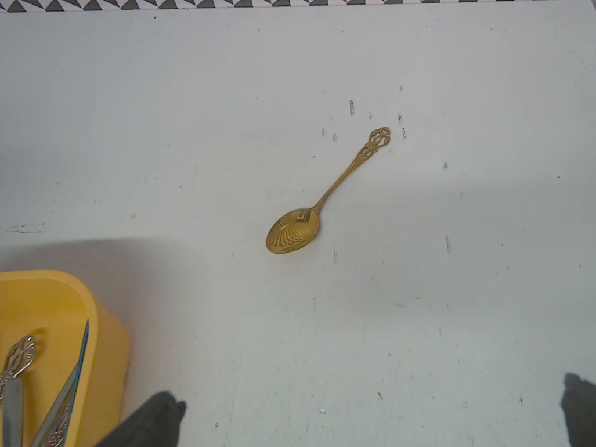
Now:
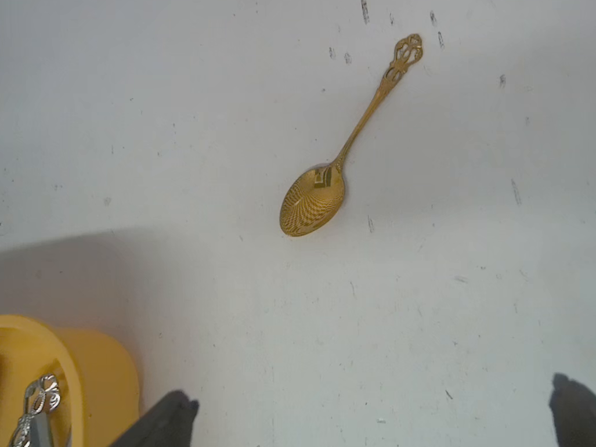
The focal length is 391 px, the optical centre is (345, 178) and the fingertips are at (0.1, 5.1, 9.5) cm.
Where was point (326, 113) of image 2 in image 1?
[312, 172]
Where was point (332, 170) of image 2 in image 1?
[311, 212]
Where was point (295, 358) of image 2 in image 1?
[261, 352]
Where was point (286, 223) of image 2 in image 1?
[271, 241]
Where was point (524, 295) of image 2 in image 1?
[448, 322]
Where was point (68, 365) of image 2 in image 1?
[93, 316]
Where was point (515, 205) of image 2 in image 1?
[447, 254]
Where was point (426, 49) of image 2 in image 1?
[392, 138]
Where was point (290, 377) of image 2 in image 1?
[254, 367]
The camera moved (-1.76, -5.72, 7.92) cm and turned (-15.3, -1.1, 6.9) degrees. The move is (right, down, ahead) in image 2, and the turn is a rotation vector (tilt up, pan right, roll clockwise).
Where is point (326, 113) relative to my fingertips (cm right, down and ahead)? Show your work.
Match in image 1: (312, 172)
Lens distortion: small, but non-square pixels can throw off triangulation
Depth by eye ≈ 29.0 cm
Right of the camera ≈ -1.4 cm
Down from the camera ≈ -4.5 cm
Offset = (right, down, depth) − fingertips = (-1.4, -4.5, 29.0) − (0.1, 5.1, 9.5) = (-1.5, -9.6, 19.5) cm
Between the fingers? no
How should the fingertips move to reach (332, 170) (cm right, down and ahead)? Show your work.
Match in image 1: (311, 212)
Lens distortion: small, but non-square pixels can throw off triangulation
Depth by eye ≈ 26.8 cm
Right of the camera = (x − centre x) × depth / focal length = (332 − 345) × 26.8 / 391 = -0.9 cm
Down from the camera = (y − centre y) × depth / focal length = (170 − 178) × 26.8 / 391 = -0.5 cm
Offset = (right, down, depth) − fingertips = (-0.9, -0.5, 26.8) − (0.1, 5.1, 9.5) = (-1.0, -5.6, 17.3) cm
Between the fingers? no
